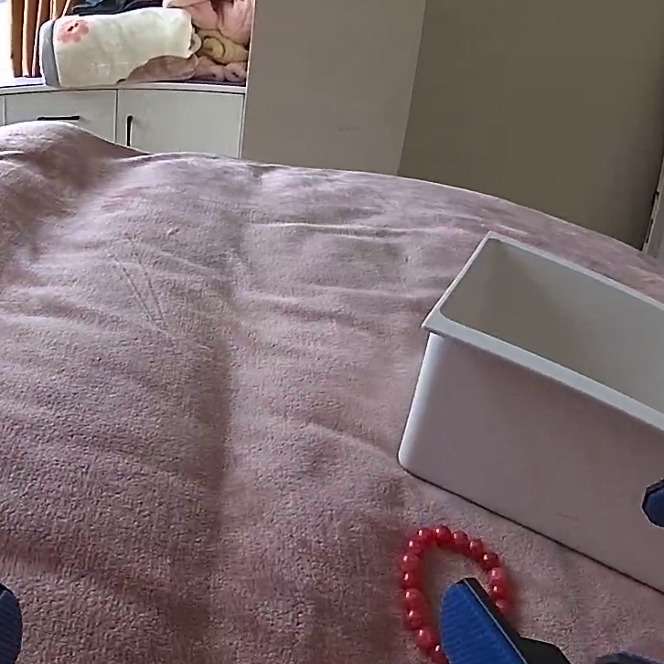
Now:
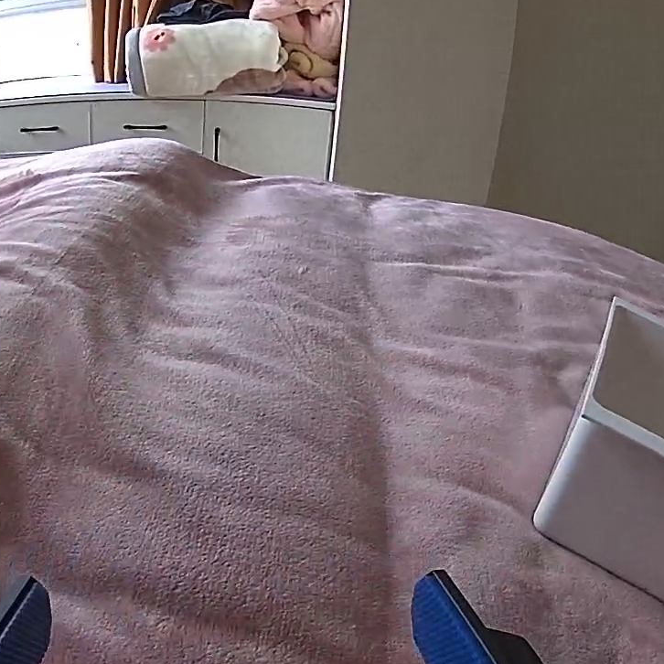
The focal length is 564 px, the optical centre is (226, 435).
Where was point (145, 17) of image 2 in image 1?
[63, 10]
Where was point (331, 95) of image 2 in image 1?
[242, 79]
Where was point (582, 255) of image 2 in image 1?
[482, 214]
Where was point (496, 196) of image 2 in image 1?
[405, 171]
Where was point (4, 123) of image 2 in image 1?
out of view
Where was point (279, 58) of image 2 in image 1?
[191, 44]
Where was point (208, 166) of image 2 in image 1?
[100, 145]
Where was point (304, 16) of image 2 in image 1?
[217, 2]
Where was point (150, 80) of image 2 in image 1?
[63, 70]
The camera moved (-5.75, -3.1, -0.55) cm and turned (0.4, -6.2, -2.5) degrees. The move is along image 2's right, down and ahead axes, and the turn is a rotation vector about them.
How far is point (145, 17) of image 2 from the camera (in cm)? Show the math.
Match in image 1: (63, 10)
Lens distortion: too large to triangulate
Depth ≈ 155.1 cm
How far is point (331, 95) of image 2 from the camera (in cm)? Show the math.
Match in image 1: (242, 79)
Lens distortion: too large to triangulate
Depth ≈ 139.0 cm
